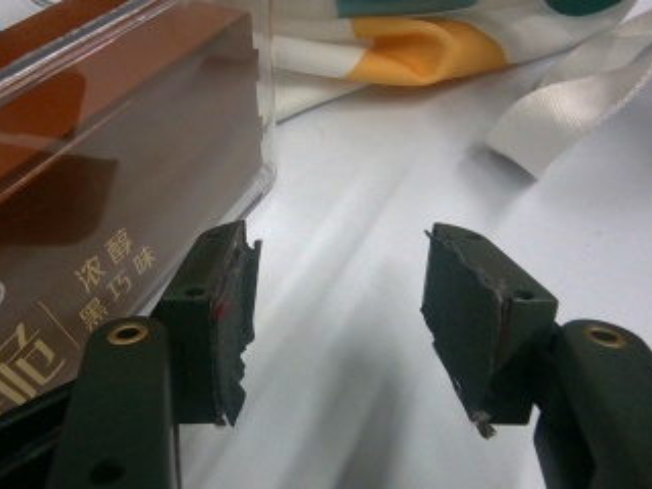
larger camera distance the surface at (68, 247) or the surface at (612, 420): The surface at (68, 247)
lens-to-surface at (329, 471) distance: 10.4 centimeters
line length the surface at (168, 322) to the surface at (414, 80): 14.8 centimeters
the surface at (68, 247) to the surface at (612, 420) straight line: 9.6 centimeters
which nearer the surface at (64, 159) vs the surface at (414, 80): The surface at (64, 159)
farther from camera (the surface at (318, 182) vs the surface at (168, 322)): The surface at (318, 182)
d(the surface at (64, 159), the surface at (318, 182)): 9.5 centimeters
